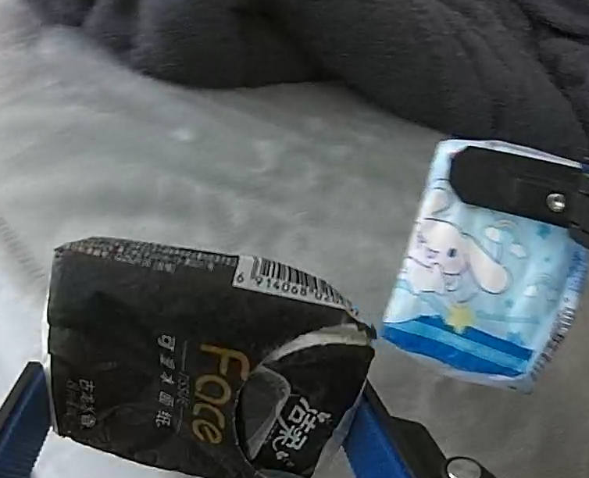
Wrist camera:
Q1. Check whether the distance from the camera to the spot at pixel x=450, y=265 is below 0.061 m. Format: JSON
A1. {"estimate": false}

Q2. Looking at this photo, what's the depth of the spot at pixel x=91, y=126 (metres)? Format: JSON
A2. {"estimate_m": 0.24}

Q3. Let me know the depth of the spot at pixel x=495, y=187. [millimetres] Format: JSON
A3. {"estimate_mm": 143}

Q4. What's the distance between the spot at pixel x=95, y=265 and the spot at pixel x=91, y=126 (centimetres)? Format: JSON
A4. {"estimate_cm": 18}

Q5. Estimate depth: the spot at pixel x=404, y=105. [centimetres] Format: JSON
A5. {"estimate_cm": 37}

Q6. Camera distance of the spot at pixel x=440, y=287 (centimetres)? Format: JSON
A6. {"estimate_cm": 15}

